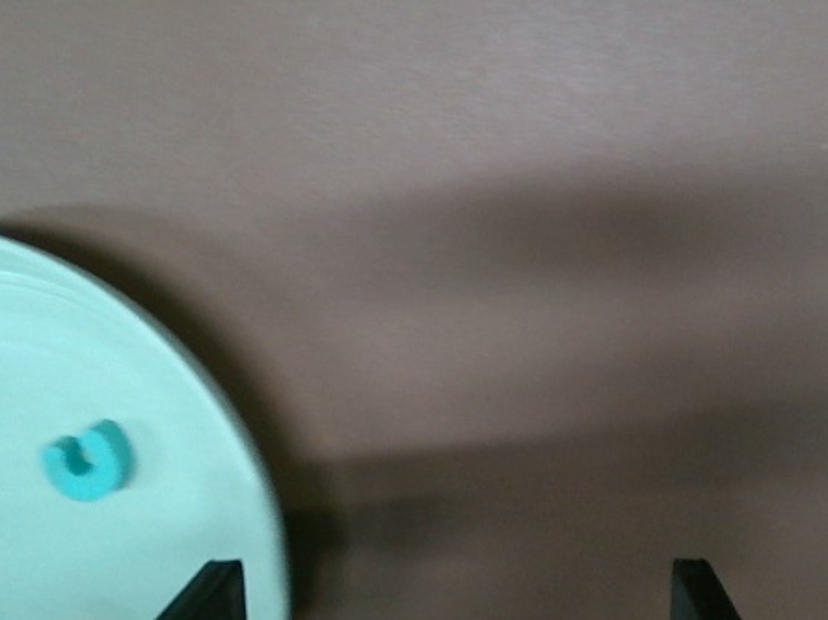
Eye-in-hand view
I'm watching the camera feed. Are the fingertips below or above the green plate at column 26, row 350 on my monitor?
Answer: below
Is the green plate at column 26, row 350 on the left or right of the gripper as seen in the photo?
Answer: left
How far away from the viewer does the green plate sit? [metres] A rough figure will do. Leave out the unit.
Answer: 0.22
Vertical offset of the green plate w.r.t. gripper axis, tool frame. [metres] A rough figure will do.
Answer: up: 0.04
